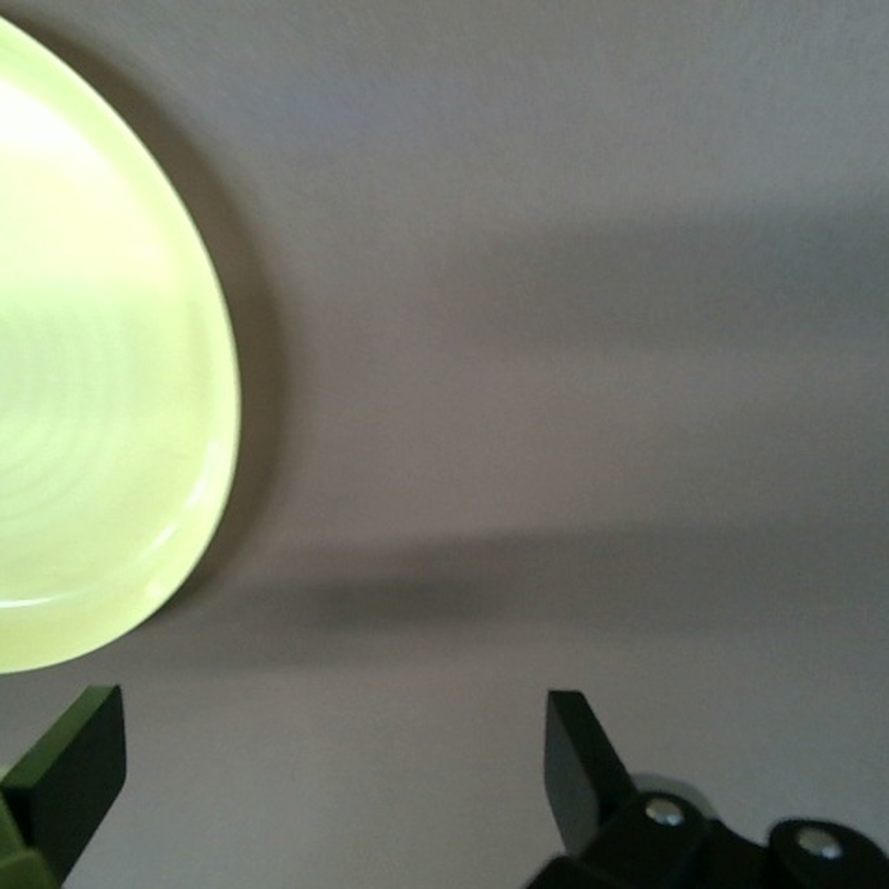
Q1. Determine the left-right offset of the yellow plate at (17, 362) from the fingertips.
[A] right: 9 cm [B] left: 9 cm
A1. B

Q2. In the direction the gripper is pointing, how far off is the yellow plate?
[A] 3 cm [B] 4 cm
A2. B

Q3. How far vertically does the yellow plate sit from the gripper's forward line, in the gripper's own frame?
[A] up: 8 cm [B] down: 8 cm
A3. A

